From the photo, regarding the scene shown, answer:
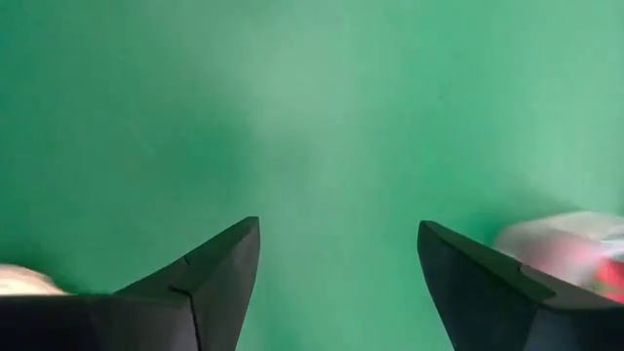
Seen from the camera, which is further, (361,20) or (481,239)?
(481,239)

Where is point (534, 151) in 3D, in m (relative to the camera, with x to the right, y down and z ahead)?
(0.206, -0.024, 0.290)

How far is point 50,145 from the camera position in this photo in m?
0.189

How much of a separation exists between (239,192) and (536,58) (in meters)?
0.275

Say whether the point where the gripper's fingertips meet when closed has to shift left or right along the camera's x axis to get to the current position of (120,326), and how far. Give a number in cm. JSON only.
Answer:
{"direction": "left", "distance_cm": 3.4}

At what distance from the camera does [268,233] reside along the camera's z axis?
0.236 metres

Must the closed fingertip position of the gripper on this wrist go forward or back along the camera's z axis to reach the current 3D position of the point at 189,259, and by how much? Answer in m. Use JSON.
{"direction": "back", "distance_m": 0.036}

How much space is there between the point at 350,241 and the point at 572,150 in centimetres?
23.9

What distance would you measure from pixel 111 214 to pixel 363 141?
0.181 meters

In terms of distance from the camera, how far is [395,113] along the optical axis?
0.806 ft

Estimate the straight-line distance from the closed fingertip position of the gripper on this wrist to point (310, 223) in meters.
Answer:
0.136

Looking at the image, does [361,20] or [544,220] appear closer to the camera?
[361,20]

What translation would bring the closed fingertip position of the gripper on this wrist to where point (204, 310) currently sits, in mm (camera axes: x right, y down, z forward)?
(-32, 8, -47)

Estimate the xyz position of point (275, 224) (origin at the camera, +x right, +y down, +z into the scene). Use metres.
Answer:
(-0.027, 0.035, 0.237)

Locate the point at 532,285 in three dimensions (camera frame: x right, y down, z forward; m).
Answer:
(0.045, 0.022, 0.063)

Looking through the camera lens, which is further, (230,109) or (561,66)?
(561,66)

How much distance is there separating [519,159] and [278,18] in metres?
0.243

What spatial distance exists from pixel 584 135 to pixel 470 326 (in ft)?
1.070

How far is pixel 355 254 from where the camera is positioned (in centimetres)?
26.0

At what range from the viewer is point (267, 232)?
23.6 centimetres

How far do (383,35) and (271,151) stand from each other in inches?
4.66

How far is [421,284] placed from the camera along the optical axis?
0.932 feet

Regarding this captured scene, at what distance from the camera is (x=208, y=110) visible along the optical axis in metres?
0.209

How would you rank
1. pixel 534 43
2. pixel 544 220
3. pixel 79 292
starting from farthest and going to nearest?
pixel 544 220, pixel 534 43, pixel 79 292

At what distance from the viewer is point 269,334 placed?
0.253m

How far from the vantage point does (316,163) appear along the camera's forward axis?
23.6cm

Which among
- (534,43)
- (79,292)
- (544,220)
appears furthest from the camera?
(544,220)
